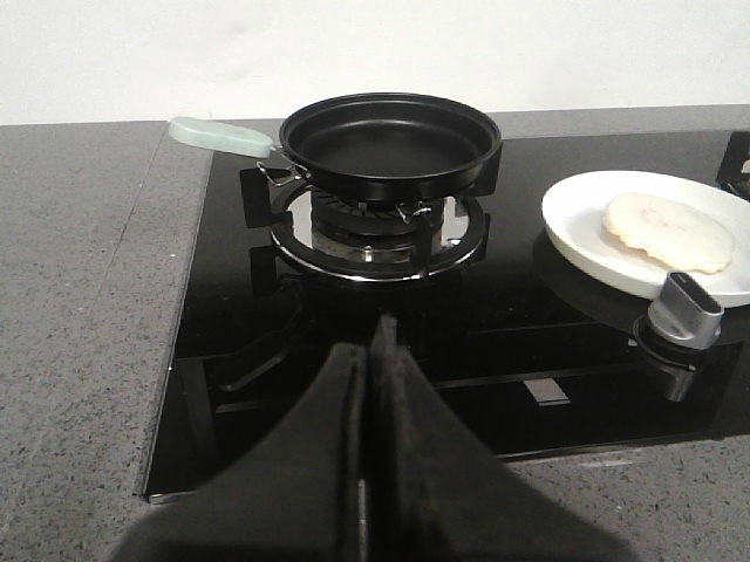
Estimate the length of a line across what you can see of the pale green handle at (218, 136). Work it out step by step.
Physical size ≈ 5.7 cm
Endpoints: (168, 127), (272, 146)
Apparent size = √((272 − 168)² + (146 − 127)²) = 106 px
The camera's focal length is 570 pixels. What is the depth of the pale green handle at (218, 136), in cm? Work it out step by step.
Depth = focal length × physical size ÷ apparent size = 570 × 5.7 ÷ 106 = 30.7 cm
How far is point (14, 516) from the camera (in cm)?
26.4
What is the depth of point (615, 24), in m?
0.705
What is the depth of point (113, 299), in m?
0.400
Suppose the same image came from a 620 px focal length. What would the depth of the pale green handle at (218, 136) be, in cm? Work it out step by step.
Depth = focal length × physical size ÷ apparent size = 620 × 5.7 ÷ 106 = 33.3 cm
